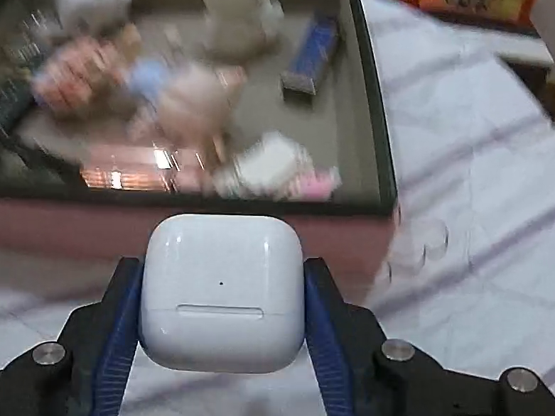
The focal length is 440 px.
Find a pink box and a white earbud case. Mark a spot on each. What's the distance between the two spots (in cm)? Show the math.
Pink box: at (100, 226), depth ≈ 17.6 cm
White earbud case: at (221, 293), depth ≈ 10.3 cm
Offset in the image plane ≈ 5.0 cm
Depth offset = 17.6 − 10.3 = 7.3 cm
Straight-line distance = √(offset in the image plane² + depth offset²) = √(5.0² + 7.3²) = 8.8 cm
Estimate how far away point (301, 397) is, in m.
0.154
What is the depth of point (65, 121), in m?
0.270
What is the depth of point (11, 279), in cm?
20.3
